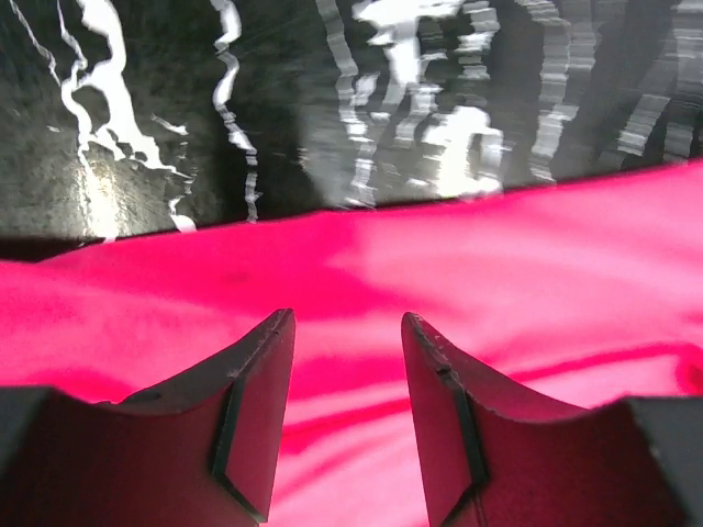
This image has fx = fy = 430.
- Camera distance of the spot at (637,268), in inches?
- 9.0 in
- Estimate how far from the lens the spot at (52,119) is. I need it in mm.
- 136 mm
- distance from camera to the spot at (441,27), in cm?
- 16.1 cm
